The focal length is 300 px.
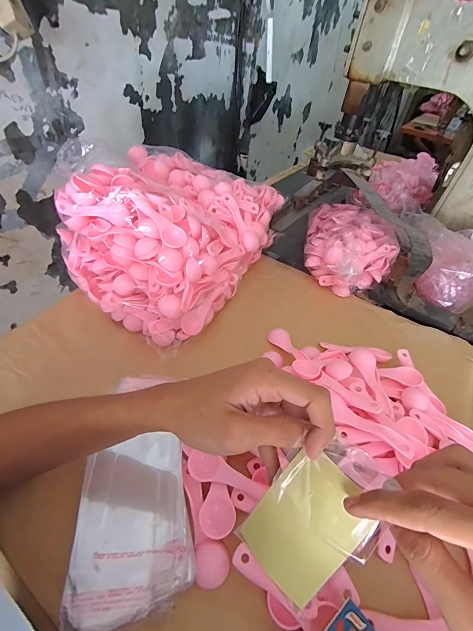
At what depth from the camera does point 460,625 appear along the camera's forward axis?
0.465 feet

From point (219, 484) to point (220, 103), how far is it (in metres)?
1.459

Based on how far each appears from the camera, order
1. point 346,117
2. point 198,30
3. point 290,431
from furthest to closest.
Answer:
1. point 198,30
2. point 346,117
3. point 290,431

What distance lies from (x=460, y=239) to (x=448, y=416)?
1.176 feet

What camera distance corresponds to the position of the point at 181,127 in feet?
3.850

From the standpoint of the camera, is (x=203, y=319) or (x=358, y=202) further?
(x=358, y=202)

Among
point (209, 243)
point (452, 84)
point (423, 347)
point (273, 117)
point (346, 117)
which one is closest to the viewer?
point (209, 243)

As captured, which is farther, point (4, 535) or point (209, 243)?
point (209, 243)

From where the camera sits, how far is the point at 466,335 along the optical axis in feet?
1.770

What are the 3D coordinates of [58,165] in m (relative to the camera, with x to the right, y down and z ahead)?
(-0.273, -0.231, 0.463)

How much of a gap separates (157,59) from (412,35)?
78.0 cm

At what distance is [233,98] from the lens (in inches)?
52.73

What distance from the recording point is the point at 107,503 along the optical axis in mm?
305

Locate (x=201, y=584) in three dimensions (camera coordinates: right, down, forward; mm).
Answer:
(-32, 245, 275)

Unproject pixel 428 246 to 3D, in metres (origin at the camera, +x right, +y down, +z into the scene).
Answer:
(0.373, -0.133, 0.585)

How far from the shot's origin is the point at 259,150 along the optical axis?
5.523 ft

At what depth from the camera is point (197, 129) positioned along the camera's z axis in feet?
4.096

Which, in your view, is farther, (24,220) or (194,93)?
(194,93)

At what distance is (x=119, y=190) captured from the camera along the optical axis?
43.7cm

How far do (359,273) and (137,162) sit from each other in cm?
48.8

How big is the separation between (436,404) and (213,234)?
1.357ft

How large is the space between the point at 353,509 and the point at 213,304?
36.1cm

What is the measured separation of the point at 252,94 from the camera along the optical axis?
1.425 metres
